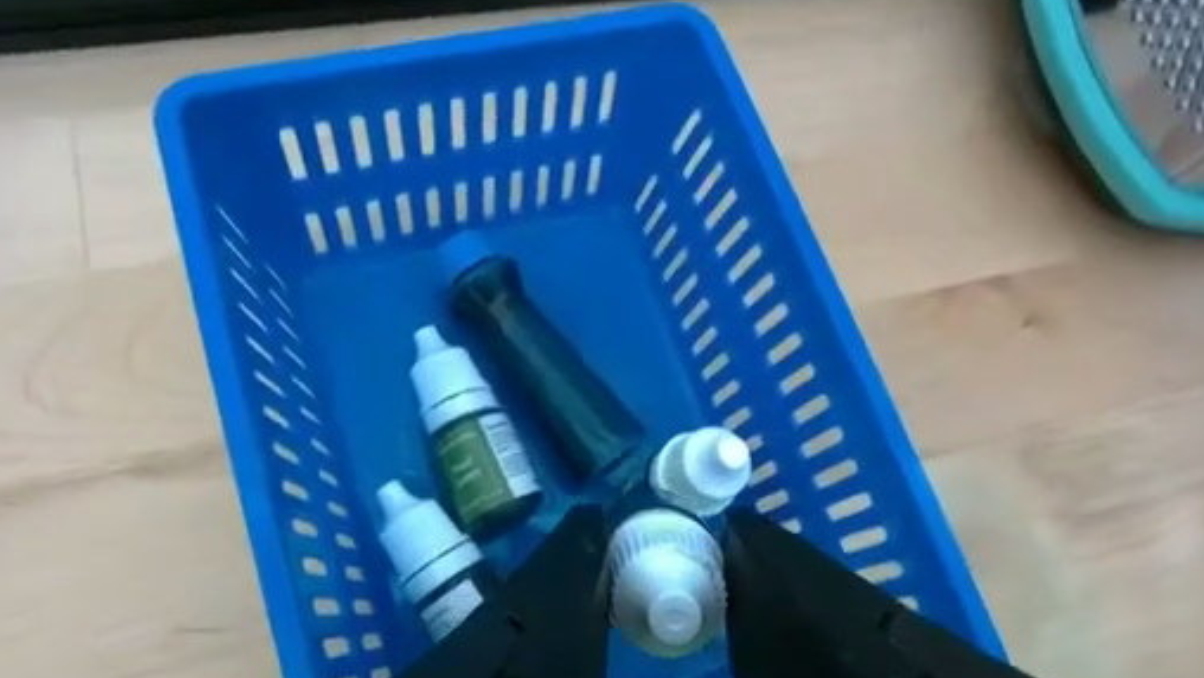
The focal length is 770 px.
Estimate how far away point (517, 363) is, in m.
0.18
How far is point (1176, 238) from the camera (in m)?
0.25
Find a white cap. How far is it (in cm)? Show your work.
Location: (664, 548)
Edges: (667, 510), (667, 655)
Size in pixels = 655 − 510 = 145 px
Actual size ≈ 1.9 cm
Depth = focal length × actual size ÷ size in pixels = 770 × 1.9 ÷ 145 = 10.1 cm
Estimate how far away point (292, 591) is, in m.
0.12
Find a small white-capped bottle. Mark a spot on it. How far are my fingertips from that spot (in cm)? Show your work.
Where the fingertips would meet: pixel (660, 533), depth ≈ 11.0 cm
Small white-capped bottle: pixel (702, 463), depth ≈ 14.8 cm
Ahead = object depth − fingertip depth = 14.8 − 11.0 = 3.8 cm
Right of the fingertips ≈ 1.2 cm
Down from the fingertips ≈ -0.7 cm
Total distance = √(ahead² + right² + down²) = √(3.8² + 1.2² + (-0.7)²) = 4.0 cm
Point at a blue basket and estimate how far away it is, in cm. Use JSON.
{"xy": [565, 133], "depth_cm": 18.3}
